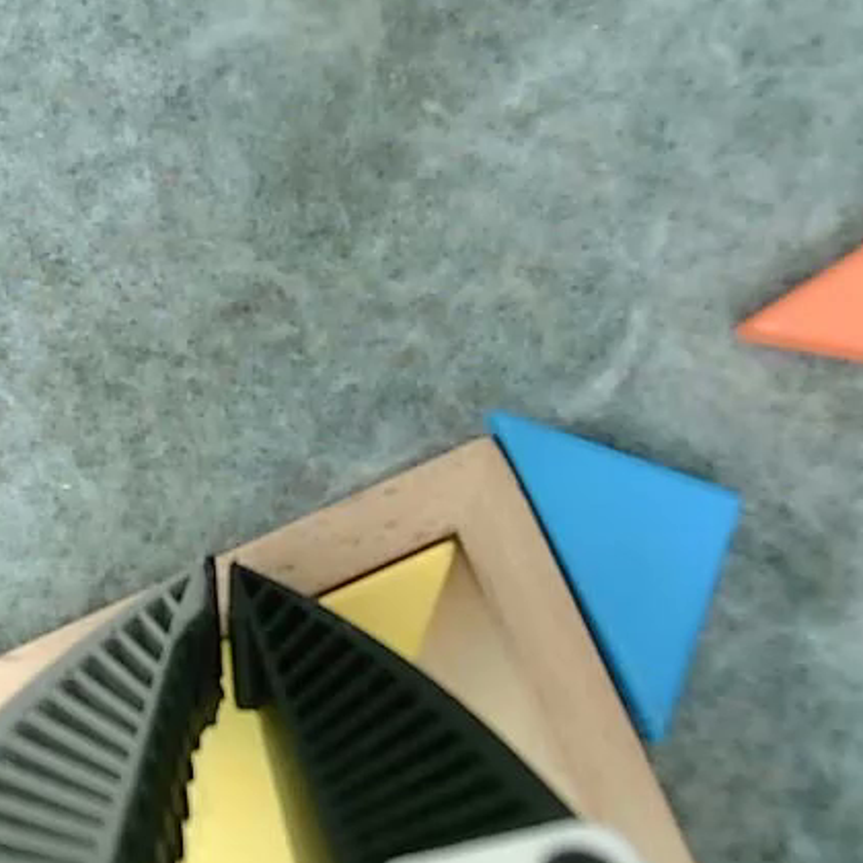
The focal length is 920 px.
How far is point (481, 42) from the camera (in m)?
0.118
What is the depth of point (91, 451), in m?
0.126
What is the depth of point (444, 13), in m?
0.118
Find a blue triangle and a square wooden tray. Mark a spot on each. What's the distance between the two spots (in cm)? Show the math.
Blue triangle: at (617, 551), depth ~ 11.4 cm
Square wooden tray: at (381, 516), depth ~ 11.9 cm
Gap in the image plane ~ 2.9 cm
Depth gap = 11.9 - 11.4 = 0.5 cm
Distance = sqrt(gap in the image plane**2 + depth gap**2) = sqrt(2.9**2 + 0.5**2) = 2.9 cm
